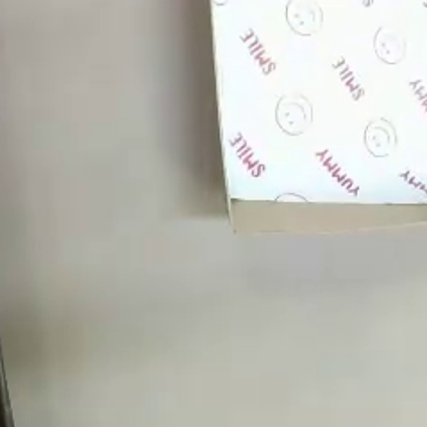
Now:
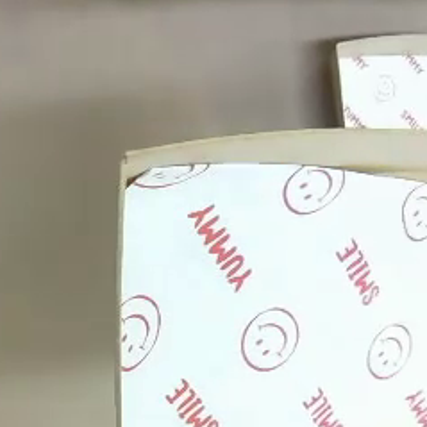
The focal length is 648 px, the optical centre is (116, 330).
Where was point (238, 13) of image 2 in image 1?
out of view
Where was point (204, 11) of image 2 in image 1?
out of view
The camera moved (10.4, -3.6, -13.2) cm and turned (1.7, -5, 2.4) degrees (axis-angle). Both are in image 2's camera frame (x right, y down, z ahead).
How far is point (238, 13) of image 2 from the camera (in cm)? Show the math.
In image 1: out of view, so can't triangulate
Estimated depth ≈ 35.6 cm
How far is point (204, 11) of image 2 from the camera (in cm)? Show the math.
In image 1: out of view, so can't triangulate
Estimated depth ≈ 35.4 cm
